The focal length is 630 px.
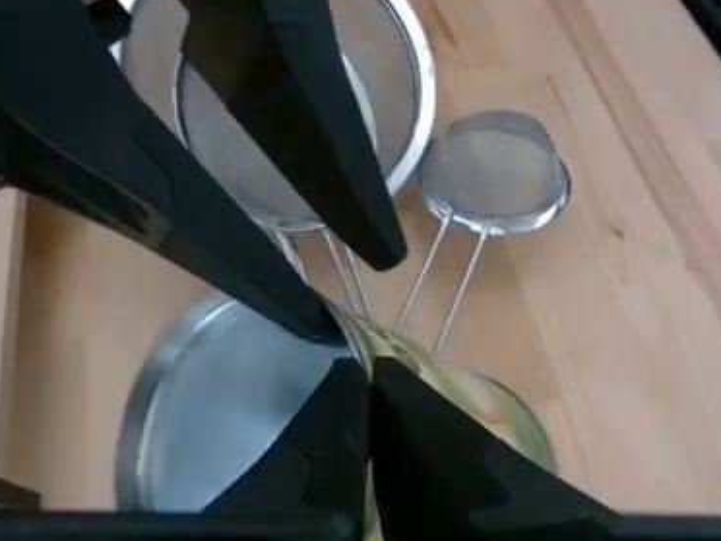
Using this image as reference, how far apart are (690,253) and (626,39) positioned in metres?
0.172

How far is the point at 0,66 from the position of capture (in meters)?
0.089

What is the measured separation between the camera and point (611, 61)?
0.436 meters

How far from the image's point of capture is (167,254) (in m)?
0.120

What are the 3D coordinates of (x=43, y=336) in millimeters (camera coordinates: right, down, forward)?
(-171, 36, 323)

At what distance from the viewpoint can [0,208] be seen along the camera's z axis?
0.309m

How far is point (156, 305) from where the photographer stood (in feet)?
1.098

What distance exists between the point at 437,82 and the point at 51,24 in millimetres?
354

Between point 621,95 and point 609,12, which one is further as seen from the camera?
point 609,12

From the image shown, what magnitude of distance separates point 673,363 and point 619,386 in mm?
32

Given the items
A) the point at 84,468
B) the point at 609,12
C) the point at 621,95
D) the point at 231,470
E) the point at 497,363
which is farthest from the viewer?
the point at 609,12

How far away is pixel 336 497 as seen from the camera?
0.061 m

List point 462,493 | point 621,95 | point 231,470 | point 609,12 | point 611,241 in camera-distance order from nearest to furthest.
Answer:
point 462,493 < point 231,470 < point 611,241 < point 621,95 < point 609,12

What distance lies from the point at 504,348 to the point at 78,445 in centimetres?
21.9

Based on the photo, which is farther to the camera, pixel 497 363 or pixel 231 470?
pixel 497 363

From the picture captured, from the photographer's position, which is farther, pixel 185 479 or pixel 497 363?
pixel 497 363

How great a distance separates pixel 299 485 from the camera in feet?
0.205

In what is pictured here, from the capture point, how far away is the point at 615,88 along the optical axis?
1.391ft

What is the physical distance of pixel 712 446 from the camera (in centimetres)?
30.9

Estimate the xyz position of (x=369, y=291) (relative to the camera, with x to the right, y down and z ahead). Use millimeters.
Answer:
(4, 12, 342)

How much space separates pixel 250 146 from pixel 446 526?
0.273 meters

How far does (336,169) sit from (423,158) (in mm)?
237

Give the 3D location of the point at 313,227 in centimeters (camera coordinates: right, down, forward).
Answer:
(-2.5, -2.2, 32.2)
